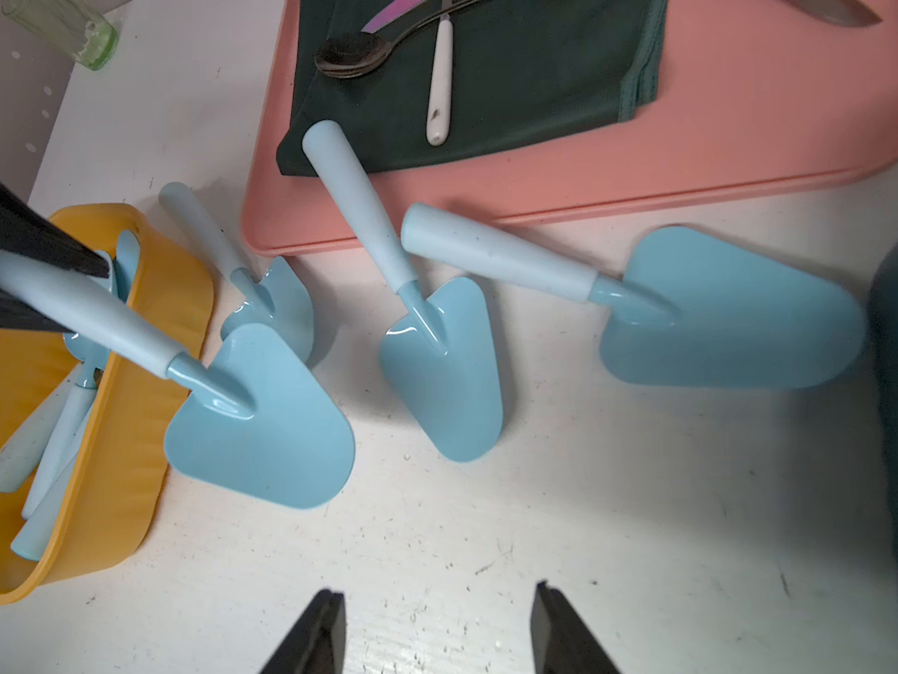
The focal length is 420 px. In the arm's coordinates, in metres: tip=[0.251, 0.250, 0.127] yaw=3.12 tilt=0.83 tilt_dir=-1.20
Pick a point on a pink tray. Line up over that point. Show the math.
Pink tray: at (795, 102)
Spot straight below the gripper: (531, 553)
Error right in the image ≈ 0.135 m
Error up in the image ≈ 0.190 m
Image right, in the arm's axes = (cos(yaw), sin(yaw)) = (cos(3.12), sin(3.12)) = (-1.000, 0.022)
Image up, in the arm's axes = (-sin(yaw), cos(yaw)) = (-0.022, -1.000)
Move = error right × image right + error up × image up = 0.135 × (-1.000, 0.022) + 0.190 × (-0.022, -1.000) = (-0.139, -0.187) m
Goal = tip + move = (0.251, 0.250) + (-0.139, -0.187) = (0.112, 0.063) m
Distance to move = √((-0.139)² + (-0.187)²) = 0.233 m
Lined up before the move (within 0.02 m)? 0.233 ≥ 0.02, so no
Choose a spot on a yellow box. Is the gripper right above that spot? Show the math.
Yellow box: at (105, 518)
Spot straight below the gripper: (531, 553)
Error right in the image ≈ -0.257 m
Error up in the image ≈ 0.010 m
Image right, in the arm's axes = (cos(yaw), sin(yaw)) = (cos(3.12), sin(3.12)) = (-1.000, 0.022)
Image up, in the arm's axes = (-sin(yaw), cos(yaw)) = (-0.022, -1.000)
Move = error right × image right + error up × image up = -0.257 × (-1.000, 0.022) + 0.010 × (-0.022, -1.000) = (0.257, -0.016) m
Goal = tip + move = (0.251, 0.250) + (0.257, -0.016) = (0.508, 0.234) m
Distance to move = √(0.257² + (-0.016)²) = 0.257 m
Lined up (within 0.02 m)? 0.257 ≥ 0.02, so no
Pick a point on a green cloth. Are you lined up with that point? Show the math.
Green cloth: at (558, 63)
Spot straight below the gripper: (531, 553)
Error right in the image ≈ 0.033 m
Error up in the image ≈ 0.251 m
Image right, in the arm's axes = (cos(yaw), sin(yaw)) = (cos(3.12), sin(3.12)) = (-1.000, 0.022)
Image up, in the arm's axes = (-sin(yaw), cos(yaw)) = (-0.022, -1.000)
Move = error right × image right + error up × image up = 0.033 × (-1.000, 0.022) + 0.251 × (-0.022, -1.000) = (-0.039, -0.250) m
Goal = tip + move = (0.251, 0.250) + (-0.039, -0.250) = (0.212, 0.000) m
Distance to move = √((-0.039)² + (-0.250)²) = 0.253 m
Lined up (within 0.02 m)? 0.253 ≥ 0.02, so no
